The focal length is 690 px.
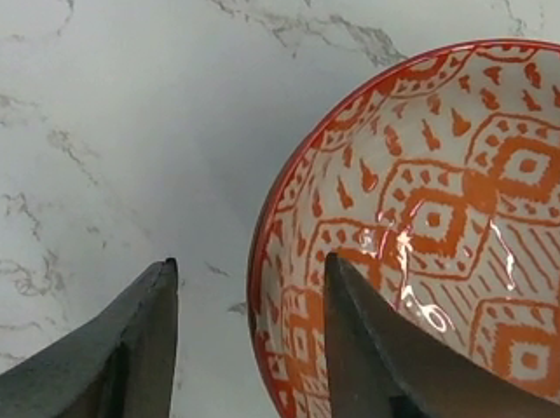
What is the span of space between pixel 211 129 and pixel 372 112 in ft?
0.29

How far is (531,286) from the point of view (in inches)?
6.93

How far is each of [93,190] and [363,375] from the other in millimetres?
171

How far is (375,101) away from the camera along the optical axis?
0.537 ft

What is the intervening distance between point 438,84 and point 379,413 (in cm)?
10.2

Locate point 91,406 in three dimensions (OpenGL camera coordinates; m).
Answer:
(-0.021, -0.022, -0.075)

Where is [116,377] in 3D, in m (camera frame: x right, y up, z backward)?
(-0.021, -0.021, -0.086)

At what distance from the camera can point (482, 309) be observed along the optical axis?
0.18 metres

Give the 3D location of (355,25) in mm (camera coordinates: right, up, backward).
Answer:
(27, 66, -245)

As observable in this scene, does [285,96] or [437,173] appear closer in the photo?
[437,173]

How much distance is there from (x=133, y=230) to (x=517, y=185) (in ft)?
0.43

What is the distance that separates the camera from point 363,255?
18.3 centimetres

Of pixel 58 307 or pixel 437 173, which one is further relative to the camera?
pixel 58 307

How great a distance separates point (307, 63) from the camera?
244 mm

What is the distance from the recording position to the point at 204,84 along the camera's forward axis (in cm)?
24.4

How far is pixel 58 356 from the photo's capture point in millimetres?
92

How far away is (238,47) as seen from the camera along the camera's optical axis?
0.24 meters

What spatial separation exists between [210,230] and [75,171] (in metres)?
0.05

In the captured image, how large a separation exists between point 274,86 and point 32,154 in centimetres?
9.0

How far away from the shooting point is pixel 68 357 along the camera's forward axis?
0.299 feet
